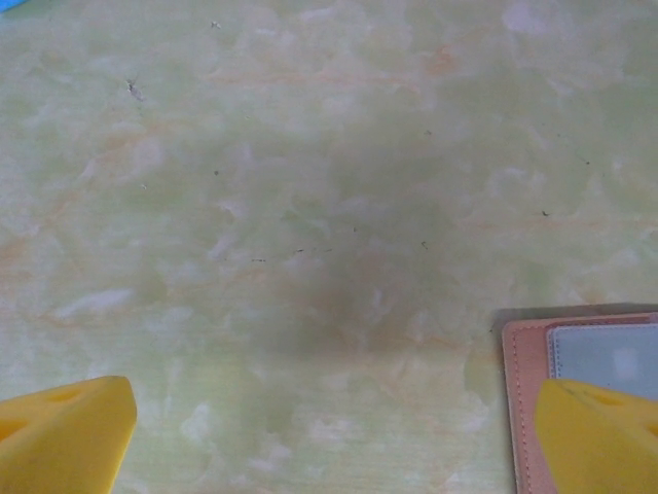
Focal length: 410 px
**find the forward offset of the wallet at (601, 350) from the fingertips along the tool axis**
0.048 m

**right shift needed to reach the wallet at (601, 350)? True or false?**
true

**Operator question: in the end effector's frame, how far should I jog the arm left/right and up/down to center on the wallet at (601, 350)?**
right by 0.102 m and down by 0.037 m

